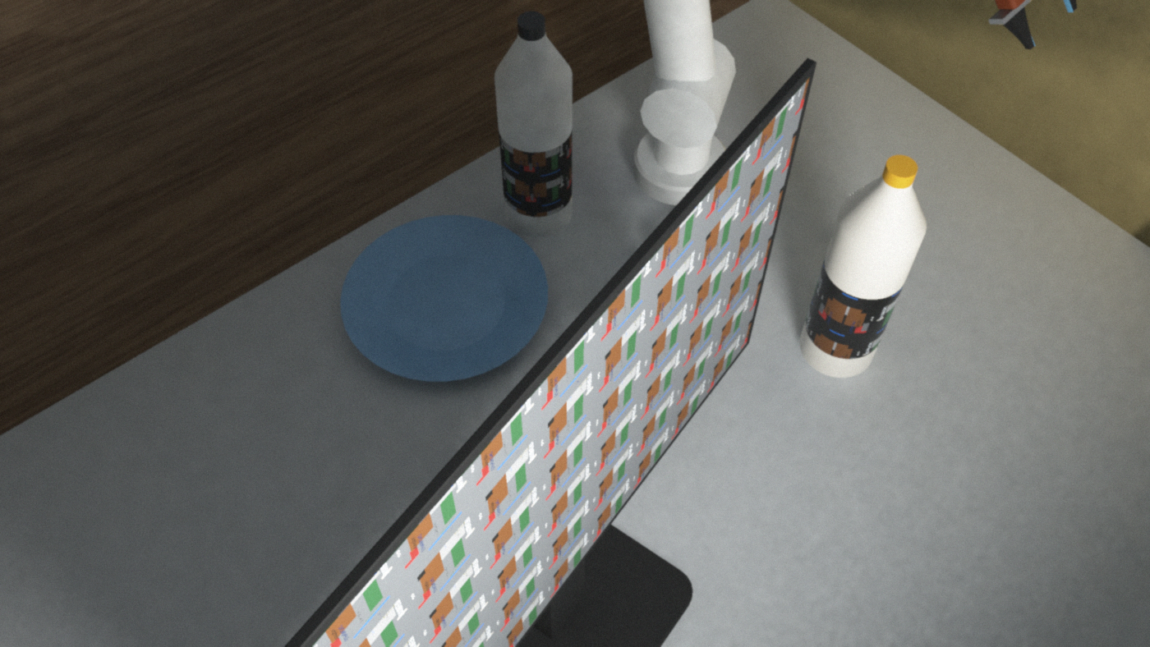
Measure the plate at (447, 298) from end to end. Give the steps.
Physical span ≈ 25.0 cm
Edges: (341, 298), (547, 298)
Span in pixels = 547 - 341 = 206 px
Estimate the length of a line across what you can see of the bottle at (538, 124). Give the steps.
Physical span ≈ 8.5 cm
Edges: (498, 124), (572, 124)
Span in pixels = 572 - 498 = 74 px
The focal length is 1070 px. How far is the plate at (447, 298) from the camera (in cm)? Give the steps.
Distance from the camera = focal length · physical span / span in pixels = 1070 · 25.0 / 206 = 129.9 cm
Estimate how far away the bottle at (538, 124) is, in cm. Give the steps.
Distance from the camera = focal length · physical span / span in pixels = 1070 · 8.5 / 74 = 122.9 cm
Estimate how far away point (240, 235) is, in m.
1.523
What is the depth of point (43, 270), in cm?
133.7
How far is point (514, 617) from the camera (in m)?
0.863
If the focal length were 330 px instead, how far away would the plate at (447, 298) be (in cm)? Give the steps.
Distance from the camera = focal length · physical span / span in pixels = 330 · 25.0 / 206 = 40.0 cm
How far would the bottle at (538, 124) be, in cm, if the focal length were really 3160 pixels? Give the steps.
Distance from the camera = focal length · physical span / span in pixels = 3160 · 8.5 / 74 = 363.0 cm
